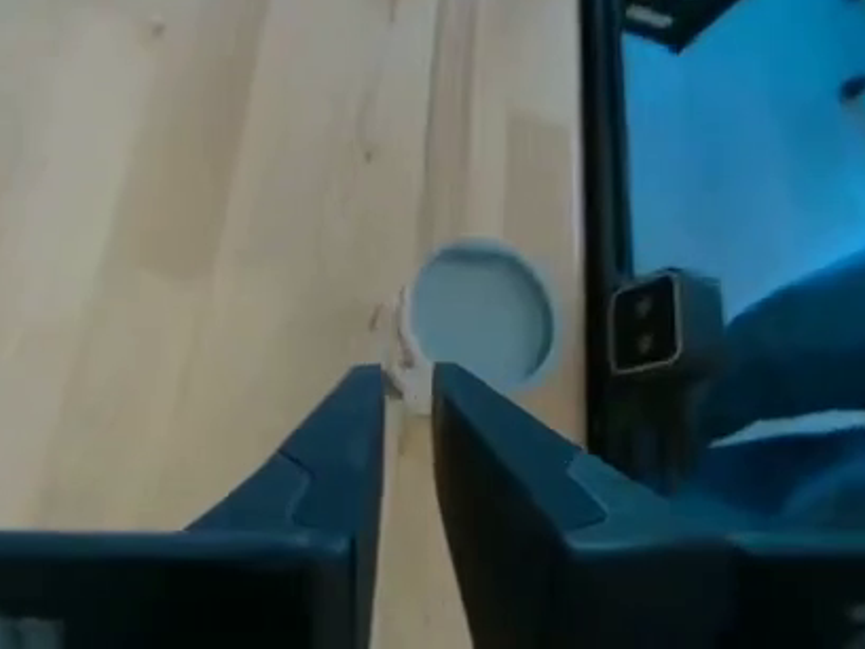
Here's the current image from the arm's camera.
**Question:** Please say if the near-edge can at (481, 307) is on the left or right of the tool. Tell me briefly.
**Answer:** Confirmed: right.

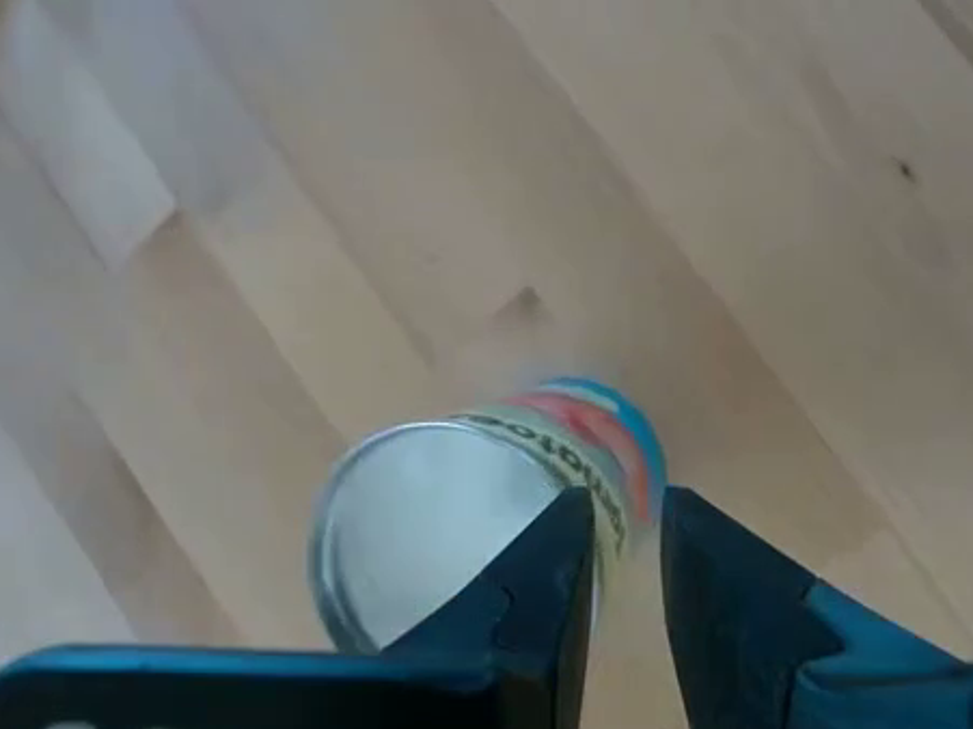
**Question:** Please say if the tomato can at (456, 514) is on the left or right of the tool. Tell me briefly.
**Answer:** Confirmed: left.

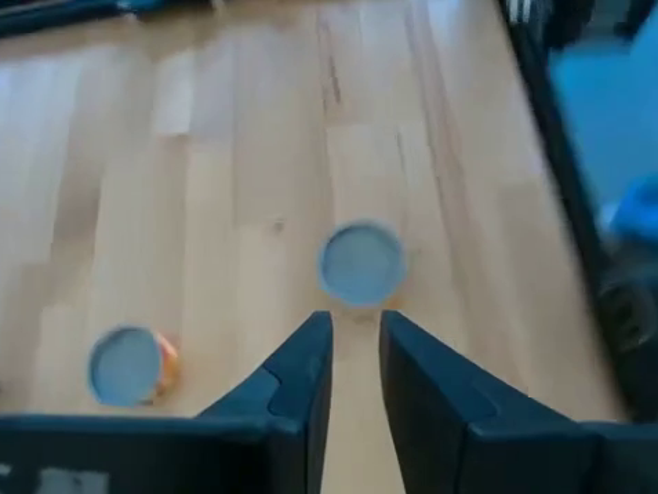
**Question:** Please say if the can at (362, 262) is on the left or right of the tool. Tell me briefly.
**Answer:** Confirmed: right.

